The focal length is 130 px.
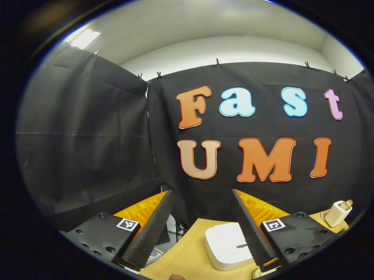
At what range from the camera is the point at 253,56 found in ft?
2.11

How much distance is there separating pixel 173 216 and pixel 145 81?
1491 millimetres

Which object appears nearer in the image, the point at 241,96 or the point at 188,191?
the point at 241,96

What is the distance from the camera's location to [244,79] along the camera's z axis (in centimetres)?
67.7

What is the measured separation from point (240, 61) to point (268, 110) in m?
0.50

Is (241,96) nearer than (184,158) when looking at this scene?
Yes

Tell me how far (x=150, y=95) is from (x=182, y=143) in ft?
2.03

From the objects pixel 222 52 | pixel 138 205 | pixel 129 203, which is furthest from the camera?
pixel 222 52

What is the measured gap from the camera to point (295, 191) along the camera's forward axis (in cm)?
50.3

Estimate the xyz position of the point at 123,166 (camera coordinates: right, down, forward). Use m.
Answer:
(-0.411, 0.186, 0.707)

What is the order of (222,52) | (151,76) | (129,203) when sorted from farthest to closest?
(151,76) → (222,52) → (129,203)

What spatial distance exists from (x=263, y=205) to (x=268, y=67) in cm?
95.0

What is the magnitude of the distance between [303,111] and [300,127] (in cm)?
12.1

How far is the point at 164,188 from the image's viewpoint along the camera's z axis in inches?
38.97

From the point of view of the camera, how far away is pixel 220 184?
76.0cm

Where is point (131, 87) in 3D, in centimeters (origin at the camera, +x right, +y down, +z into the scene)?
(-47.8, -49.1, 88.3)

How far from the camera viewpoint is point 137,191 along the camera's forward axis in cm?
74.4

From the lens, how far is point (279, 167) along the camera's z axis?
56.6cm

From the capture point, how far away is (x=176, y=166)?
0.98 m

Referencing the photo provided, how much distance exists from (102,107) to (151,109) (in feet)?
1.58

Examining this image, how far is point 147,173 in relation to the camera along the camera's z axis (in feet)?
2.94

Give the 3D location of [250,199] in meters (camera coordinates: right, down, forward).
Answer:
(0.066, 0.073, 0.106)

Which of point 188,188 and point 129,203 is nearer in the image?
point 129,203
